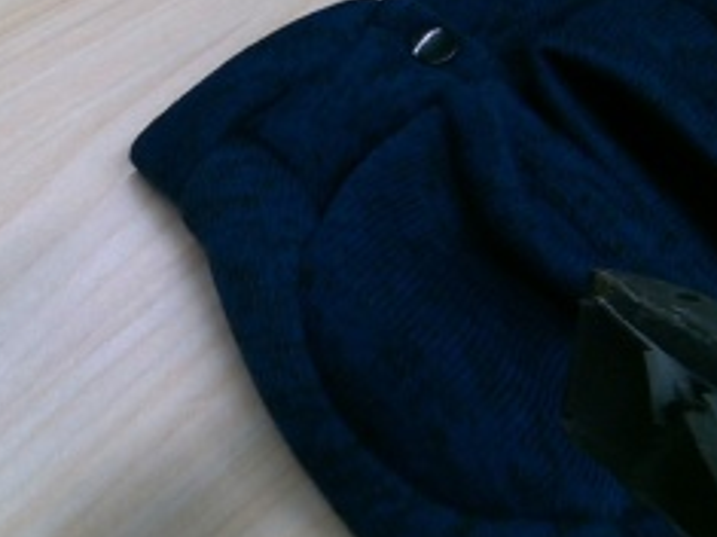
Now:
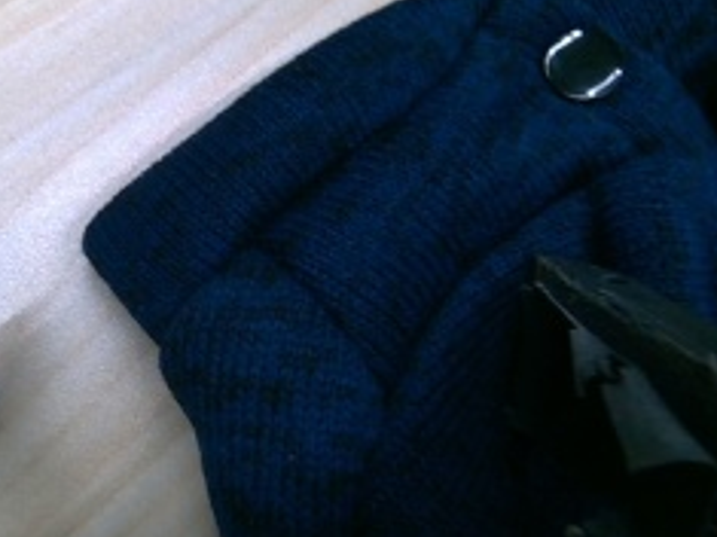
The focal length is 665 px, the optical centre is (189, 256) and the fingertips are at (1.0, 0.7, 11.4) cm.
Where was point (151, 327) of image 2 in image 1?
[175, 191]
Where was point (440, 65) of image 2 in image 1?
[345, 42]
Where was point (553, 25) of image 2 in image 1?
[412, 21]
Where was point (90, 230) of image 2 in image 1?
[134, 145]
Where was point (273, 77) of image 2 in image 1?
[243, 54]
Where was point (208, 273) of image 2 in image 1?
[210, 147]
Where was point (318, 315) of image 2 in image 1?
[274, 161]
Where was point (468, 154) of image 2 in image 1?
[360, 81]
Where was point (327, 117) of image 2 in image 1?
[278, 66]
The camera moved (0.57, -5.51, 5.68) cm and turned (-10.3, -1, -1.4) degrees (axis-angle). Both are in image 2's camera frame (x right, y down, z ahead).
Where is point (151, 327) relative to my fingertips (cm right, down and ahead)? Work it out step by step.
Same point in image 1: (175, 191)
Lens distortion: small
With the camera's turn undone = (175, 191) rotated by (10.3, 1, 1.4) degrees = (189, 67)
Parallax in y = 67 - 327 = -260 px
Pixels from centre = 67 - 256 = -189 px
Depth = (focal length · move down - pixels from centre · move ahead) / parallax = (665 · (-5.51) - (-189) · 5.68) / (-260) = (-3664.15 - (-1073.52)) / (-260) = -2590.63 / (-260) = 10.0 cm
Right of the camera = (x - centre x) · depth / focal length = (151 - 189) · 10.0 / 665 = -0.6 cm
Down from the camera = (y - centre y) · depth / focal length = (327 - 256) · 10.0 / 665 = 1.1 cm
Offset = (right, down, depth) - fingertips = (-0.6, 1.1, 10.0) - (1.0, 0.7, 11.4) = (-1.6, 0.4, -1.4) cm
Between the fingers? yes
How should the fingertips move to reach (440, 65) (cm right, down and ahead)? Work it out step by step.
Same point in image 1: (345, 42)
Lens distortion: small
With the camera's turn undone = (345, 42) rotated by (10.3, 1, 1.4) degrees = (377, -96)
Parallax in y = -96 - 65 = -161 px
Pixels from centre = -96 - 256 = -352 px
Depth = (focal length · move down - pixels from centre · move ahead) / parallax = (665 · (-5.51) - (-352) · 5.68) / (-161) = (-3664.15 - (-1999.36)) / (-161) = -1664.79 / (-161) = 10.3 cm
Right of the camera = (x - centre x) · depth / focal length = (440 - 189) · 10.3 / 665 = 3.9 cm
Down from the camera = (y - centre y) · depth / focal length = (65 - 256) · 10.3 / 665 = -3.0 cm
Offset = (right, down, depth) - fingertips = (3.9, -3.0, 10.3) - (1.0, 0.7, 11.4) = (2.9, -3.7, -1.1) cm
Between the fingers? no
